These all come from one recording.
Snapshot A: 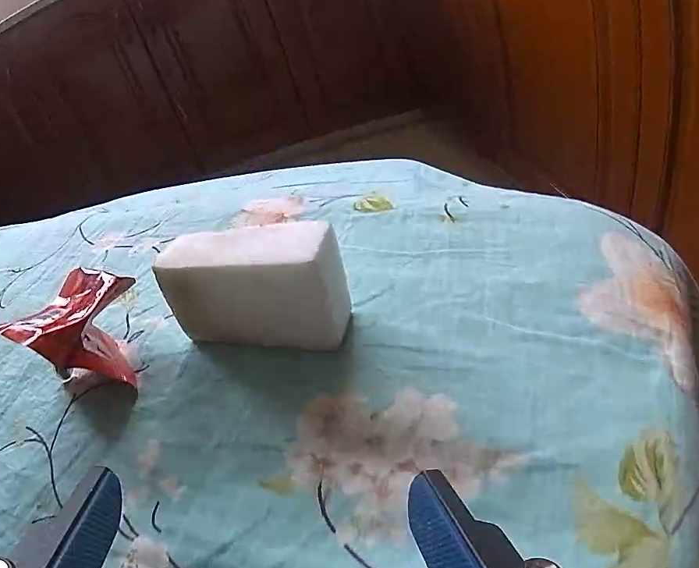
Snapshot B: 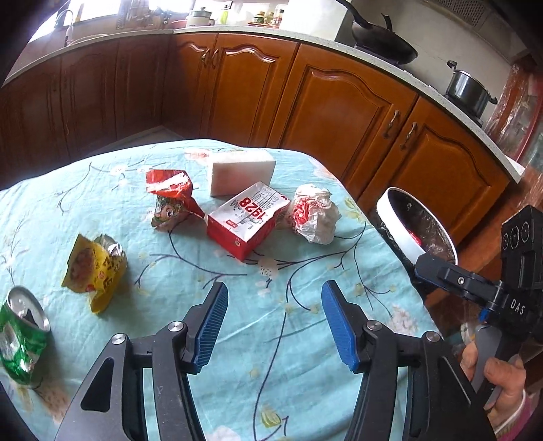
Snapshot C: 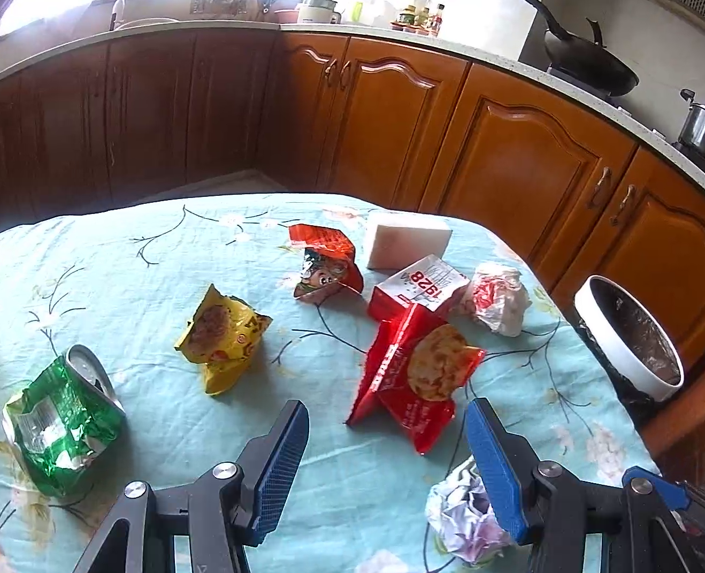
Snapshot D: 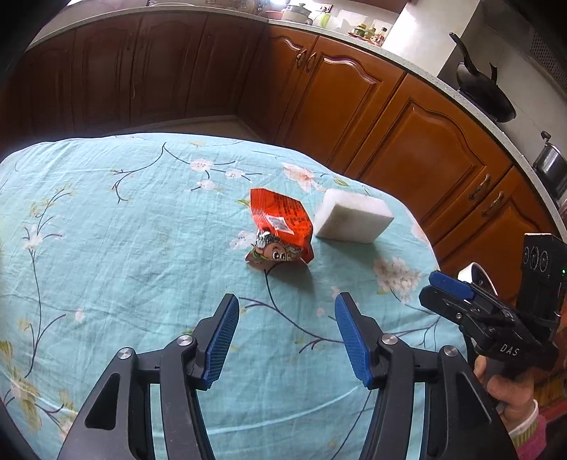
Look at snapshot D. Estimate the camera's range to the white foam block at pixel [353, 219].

0.215 meters

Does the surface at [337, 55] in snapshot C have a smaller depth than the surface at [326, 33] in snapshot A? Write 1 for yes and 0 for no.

1

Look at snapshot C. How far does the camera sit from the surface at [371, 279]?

0.314 meters

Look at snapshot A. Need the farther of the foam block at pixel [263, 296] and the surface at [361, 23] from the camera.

The surface at [361, 23]

